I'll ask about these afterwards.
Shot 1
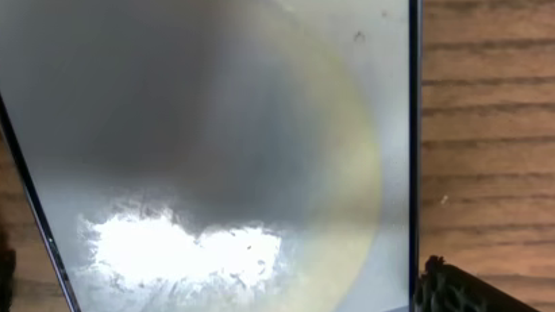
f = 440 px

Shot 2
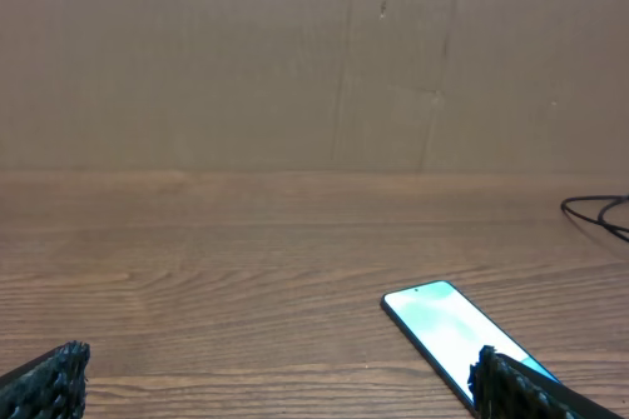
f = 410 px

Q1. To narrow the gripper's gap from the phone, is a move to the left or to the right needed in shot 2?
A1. right

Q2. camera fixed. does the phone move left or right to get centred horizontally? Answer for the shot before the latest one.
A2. right

